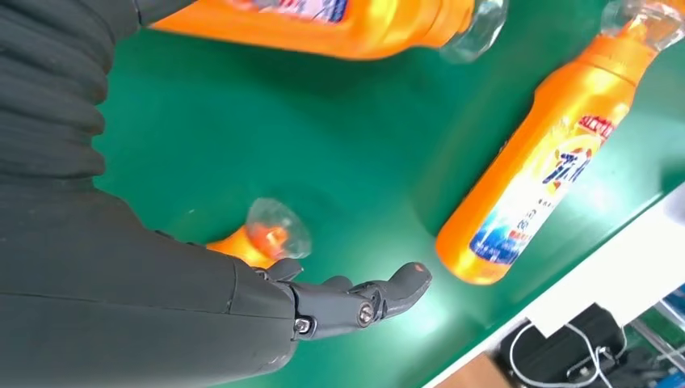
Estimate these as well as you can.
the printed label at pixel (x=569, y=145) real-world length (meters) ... 0.173
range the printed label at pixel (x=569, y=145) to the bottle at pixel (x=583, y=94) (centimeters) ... 4.8
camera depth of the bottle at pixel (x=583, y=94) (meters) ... 0.316
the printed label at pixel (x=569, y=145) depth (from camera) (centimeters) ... 33.4
